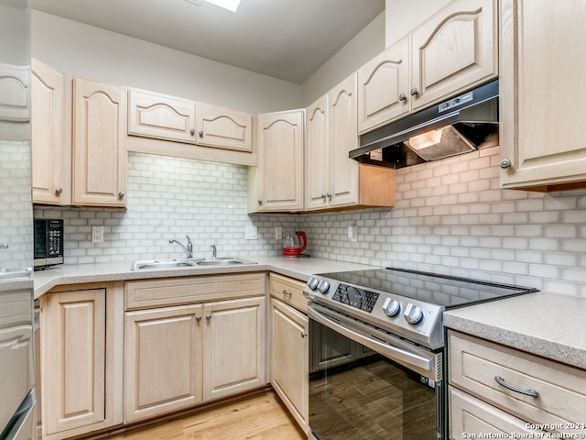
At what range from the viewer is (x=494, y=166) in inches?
55.7

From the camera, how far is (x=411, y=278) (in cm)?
155

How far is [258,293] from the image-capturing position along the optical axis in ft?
6.91

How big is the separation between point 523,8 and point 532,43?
14 centimetres

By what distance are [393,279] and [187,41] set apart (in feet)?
7.91

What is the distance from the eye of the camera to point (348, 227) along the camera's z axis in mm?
2357

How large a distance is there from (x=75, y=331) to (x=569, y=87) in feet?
7.84

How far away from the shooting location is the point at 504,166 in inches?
41.8

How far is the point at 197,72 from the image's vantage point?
2621mm

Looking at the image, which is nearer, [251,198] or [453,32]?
[453,32]

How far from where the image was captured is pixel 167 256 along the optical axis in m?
2.42

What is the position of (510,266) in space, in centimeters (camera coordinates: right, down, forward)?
(100, 21, 135)

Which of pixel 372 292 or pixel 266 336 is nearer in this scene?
pixel 372 292

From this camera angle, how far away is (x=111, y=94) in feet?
6.55

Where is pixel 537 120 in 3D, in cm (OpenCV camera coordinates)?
(81, -33, 97)

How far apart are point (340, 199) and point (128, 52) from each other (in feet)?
6.75

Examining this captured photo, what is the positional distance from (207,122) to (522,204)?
2.10 meters

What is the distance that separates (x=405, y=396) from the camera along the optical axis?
1031 millimetres

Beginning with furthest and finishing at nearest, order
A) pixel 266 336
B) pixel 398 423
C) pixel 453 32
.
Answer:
pixel 266 336 → pixel 453 32 → pixel 398 423

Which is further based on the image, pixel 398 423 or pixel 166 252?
pixel 166 252

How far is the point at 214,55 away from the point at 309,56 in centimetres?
84

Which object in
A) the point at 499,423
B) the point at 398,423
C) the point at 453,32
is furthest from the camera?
the point at 453,32

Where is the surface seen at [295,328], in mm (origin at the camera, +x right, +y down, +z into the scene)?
(14, 654, 1773)
